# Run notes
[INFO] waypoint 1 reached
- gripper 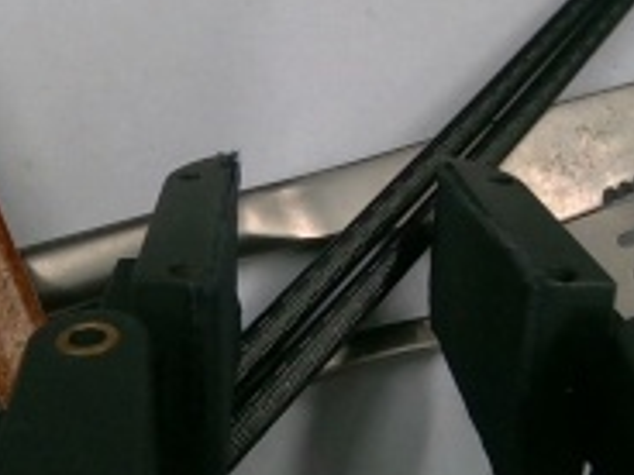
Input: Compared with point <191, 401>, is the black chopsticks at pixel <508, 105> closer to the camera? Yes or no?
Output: no
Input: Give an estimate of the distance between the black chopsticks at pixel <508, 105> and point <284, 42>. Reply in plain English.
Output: About 0.043 m apart.
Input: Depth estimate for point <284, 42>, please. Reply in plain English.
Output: Point <284, 42> sits about 0.139 m away.
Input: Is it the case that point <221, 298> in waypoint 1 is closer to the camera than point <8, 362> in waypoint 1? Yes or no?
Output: yes
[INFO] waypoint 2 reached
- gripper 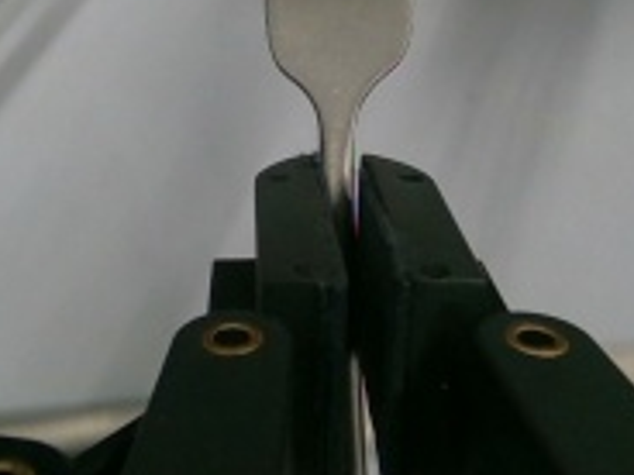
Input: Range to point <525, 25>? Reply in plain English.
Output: The camera is 0.234 m from point <525, 25>.
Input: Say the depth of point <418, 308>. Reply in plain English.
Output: Looks like 0.079 m.
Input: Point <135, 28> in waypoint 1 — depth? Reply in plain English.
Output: The depth is 0.138 m.
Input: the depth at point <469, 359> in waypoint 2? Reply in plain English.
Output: Estimated at 0.076 m.
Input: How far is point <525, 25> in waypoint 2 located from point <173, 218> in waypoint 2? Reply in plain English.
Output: Just about 0.127 m.
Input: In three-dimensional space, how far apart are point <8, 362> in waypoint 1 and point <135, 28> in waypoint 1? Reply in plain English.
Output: Close to 0.067 m.
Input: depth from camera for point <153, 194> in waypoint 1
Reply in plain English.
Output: Around 0.126 m.
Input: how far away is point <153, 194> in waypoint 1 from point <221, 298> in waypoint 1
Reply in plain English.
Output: Around 0.056 m.
